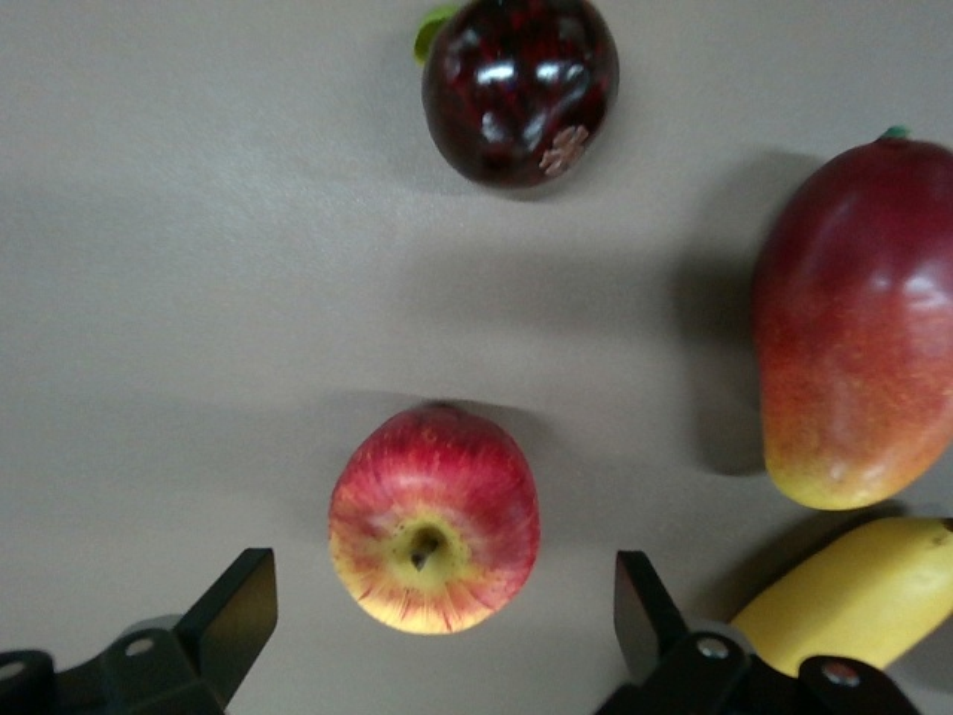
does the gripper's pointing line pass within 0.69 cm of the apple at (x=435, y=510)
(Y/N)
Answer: N.
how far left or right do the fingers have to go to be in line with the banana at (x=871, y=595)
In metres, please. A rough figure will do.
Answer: Something like 0.15 m right.
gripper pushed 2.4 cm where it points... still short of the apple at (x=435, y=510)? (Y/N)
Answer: N.
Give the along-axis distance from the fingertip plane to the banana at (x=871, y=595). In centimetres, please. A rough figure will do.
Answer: About 4 cm.
